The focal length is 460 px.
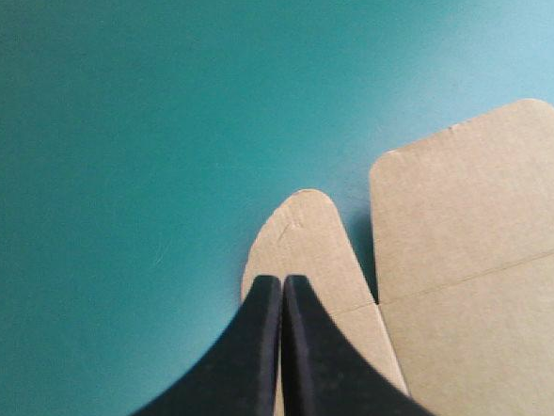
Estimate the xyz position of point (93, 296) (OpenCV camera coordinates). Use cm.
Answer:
(-13.8, 6.6, 35.6)

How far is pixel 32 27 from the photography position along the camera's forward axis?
1.452 feet

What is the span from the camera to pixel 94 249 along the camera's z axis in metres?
0.368

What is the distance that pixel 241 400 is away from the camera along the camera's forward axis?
68 mm

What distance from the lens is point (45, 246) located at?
369mm

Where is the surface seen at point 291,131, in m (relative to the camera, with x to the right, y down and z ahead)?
(0.012, -0.068, 0.406)

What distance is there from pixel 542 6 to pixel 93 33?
1.441 ft

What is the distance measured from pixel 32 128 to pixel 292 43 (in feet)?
0.810

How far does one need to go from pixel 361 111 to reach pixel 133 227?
22.0cm

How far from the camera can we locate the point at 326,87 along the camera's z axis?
42.2 cm

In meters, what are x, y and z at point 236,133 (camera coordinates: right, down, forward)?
(-0.035, -0.066, 0.404)

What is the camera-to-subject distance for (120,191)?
0.385m

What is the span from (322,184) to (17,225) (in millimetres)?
247

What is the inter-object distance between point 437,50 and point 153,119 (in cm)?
27.3

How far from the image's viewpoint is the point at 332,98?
0.418 metres

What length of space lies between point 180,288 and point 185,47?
0.745 feet

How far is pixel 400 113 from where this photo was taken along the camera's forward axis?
0.414 m

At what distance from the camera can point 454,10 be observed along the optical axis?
0.454 metres
